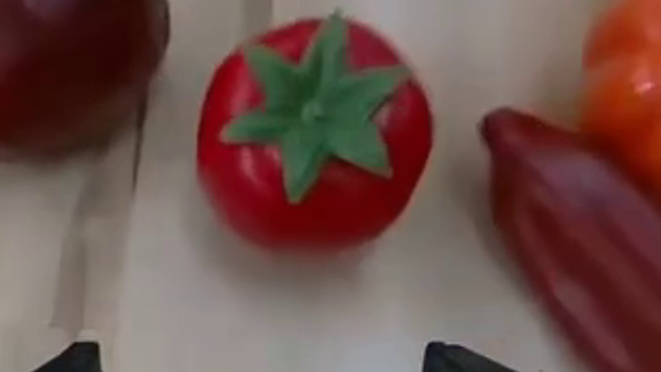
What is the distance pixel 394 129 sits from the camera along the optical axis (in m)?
0.191

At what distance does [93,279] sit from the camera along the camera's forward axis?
224 millimetres

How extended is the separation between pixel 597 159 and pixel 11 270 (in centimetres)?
19.0

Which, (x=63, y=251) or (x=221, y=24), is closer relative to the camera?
(x=63, y=251)

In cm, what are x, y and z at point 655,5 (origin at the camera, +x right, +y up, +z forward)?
(9.0, 5.0, 22.1)

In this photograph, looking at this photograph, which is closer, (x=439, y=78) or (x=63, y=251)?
(x=63, y=251)

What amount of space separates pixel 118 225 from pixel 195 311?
0.135 ft

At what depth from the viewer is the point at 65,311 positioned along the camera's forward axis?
0.718ft

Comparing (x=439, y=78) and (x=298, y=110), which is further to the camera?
(x=439, y=78)

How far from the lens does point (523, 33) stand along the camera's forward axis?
279mm

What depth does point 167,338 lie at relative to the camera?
0.718ft

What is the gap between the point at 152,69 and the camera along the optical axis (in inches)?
9.02

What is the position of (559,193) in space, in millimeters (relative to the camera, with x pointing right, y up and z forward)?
(65, -3, 218)

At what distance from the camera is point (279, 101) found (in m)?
0.185

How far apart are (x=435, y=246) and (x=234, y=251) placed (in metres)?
0.067

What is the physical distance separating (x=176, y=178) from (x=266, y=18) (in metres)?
0.075

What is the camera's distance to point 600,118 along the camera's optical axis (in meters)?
0.229

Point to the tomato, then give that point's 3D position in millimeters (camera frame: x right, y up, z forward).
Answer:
(315,131), at (-5, 14, 184)
